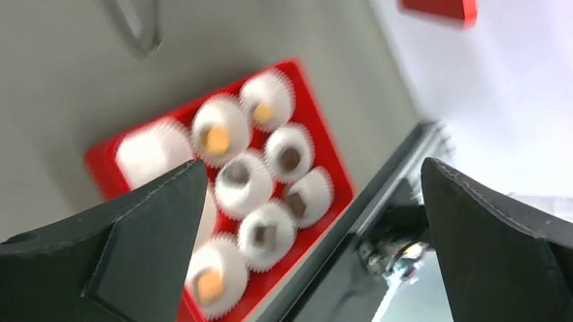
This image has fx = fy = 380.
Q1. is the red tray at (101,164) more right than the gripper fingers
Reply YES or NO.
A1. NO.

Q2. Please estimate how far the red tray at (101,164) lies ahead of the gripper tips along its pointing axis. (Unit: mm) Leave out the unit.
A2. 88

